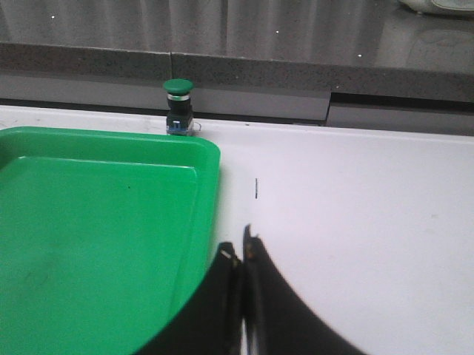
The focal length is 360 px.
What side-to-side motion aligns the claw with the green button near x=176, y=86 in m? Left 0.08 m.
What's the along-axis gap between the gripper tips and the green button near x=176, y=86 in m? Roughly 0.35 m.
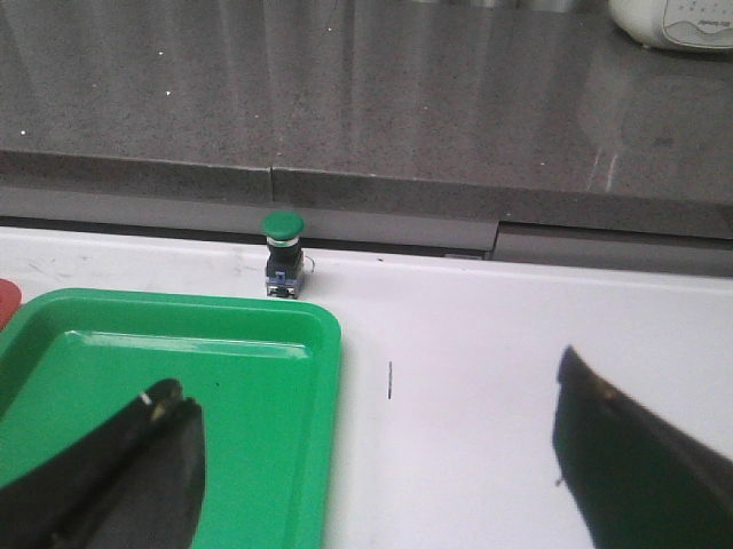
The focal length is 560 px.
What side-to-side motion aligns the claw with the green button near x=281, y=225 in m? Left 0.08 m.
What's the along-axis gap between the gripper tips and the green button near x=281, y=225 in m? Roughly 0.37 m.
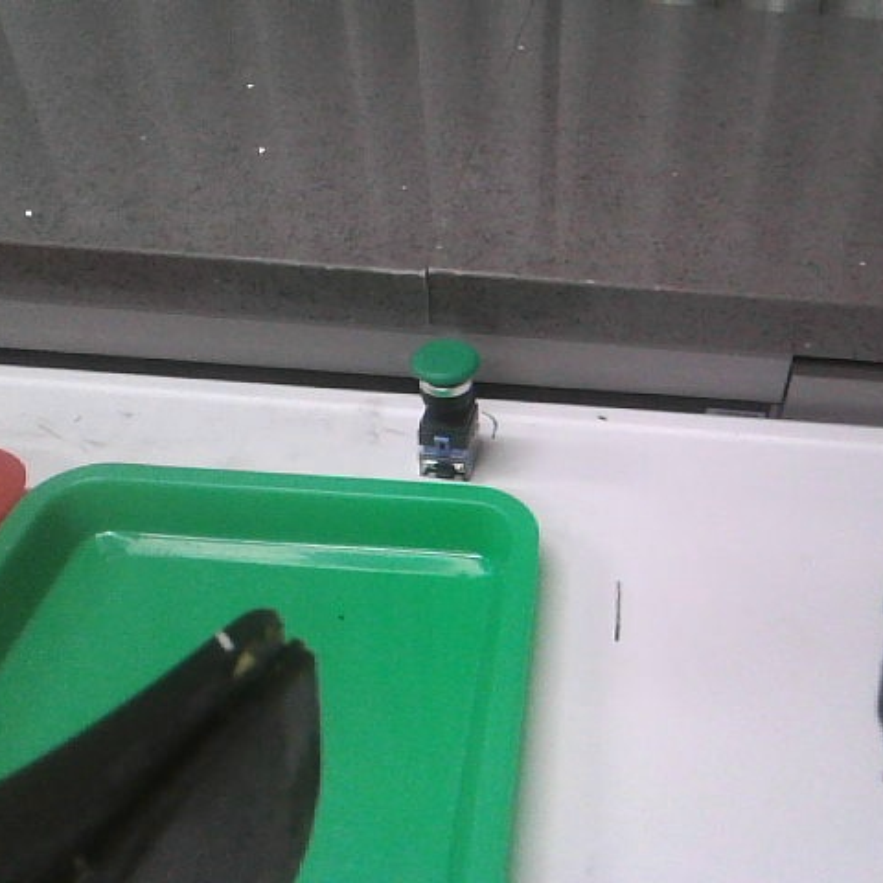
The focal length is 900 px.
What side-to-side motion aligns the claw with the green button near x=442, y=363 in m? Left 0.08 m.
What's the along-axis gap between the gripper tips and the green button near x=442, y=363 in m? Roughly 0.38 m.
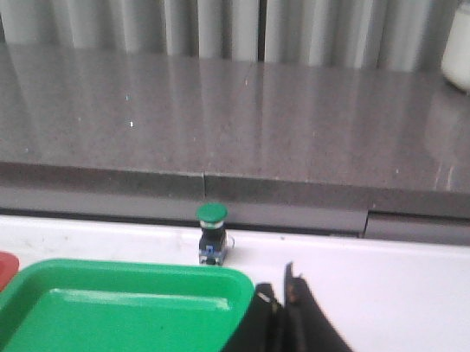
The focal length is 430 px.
What side-to-side motion aligns the claw with the green button near x=210, y=212 in m? Left 0.08 m.
What's the along-axis gap between the gripper tips and the green button near x=210, y=212 in m? Roughly 0.38 m.
